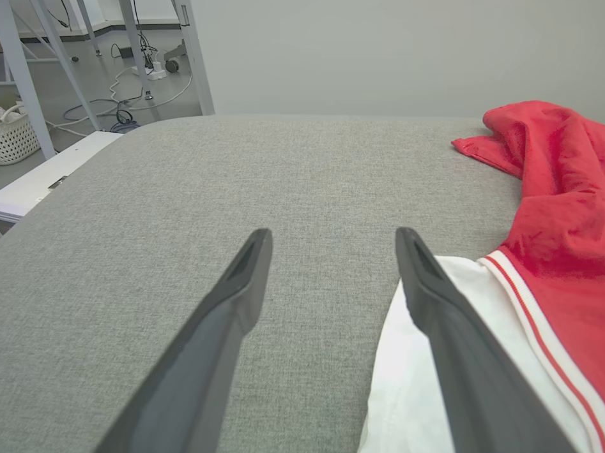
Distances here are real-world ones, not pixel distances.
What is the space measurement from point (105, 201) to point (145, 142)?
0.395ft

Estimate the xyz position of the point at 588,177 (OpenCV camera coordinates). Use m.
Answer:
(0.209, -0.036, 0.211)

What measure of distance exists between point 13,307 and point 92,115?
4.026 feet

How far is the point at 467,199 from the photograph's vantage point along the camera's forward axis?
9.97 inches

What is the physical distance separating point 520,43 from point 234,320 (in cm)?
69.6

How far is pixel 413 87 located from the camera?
0.595m

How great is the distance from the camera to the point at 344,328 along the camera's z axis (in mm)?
182

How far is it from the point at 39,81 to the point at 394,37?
2.100 m

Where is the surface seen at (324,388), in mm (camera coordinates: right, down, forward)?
(12, 83, 162)

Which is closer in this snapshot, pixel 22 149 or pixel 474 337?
pixel 474 337

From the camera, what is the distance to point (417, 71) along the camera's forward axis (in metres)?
0.576

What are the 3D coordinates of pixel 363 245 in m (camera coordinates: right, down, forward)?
(0.044, 0.013, 0.223)

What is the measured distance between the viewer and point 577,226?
18.0cm

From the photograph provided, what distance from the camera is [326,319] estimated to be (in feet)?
0.609

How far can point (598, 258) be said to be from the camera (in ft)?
0.589

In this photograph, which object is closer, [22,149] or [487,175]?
[487,175]

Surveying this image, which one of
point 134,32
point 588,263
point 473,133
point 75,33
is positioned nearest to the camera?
point 588,263

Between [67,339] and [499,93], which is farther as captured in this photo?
[499,93]

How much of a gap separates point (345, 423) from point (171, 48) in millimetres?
2580

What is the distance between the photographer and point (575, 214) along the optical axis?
0.597ft

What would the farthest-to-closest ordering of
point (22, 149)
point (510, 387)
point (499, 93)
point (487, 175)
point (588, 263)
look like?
point (22, 149)
point (499, 93)
point (487, 175)
point (588, 263)
point (510, 387)

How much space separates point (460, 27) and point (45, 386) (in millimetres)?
694

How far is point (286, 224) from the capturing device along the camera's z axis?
24.2cm
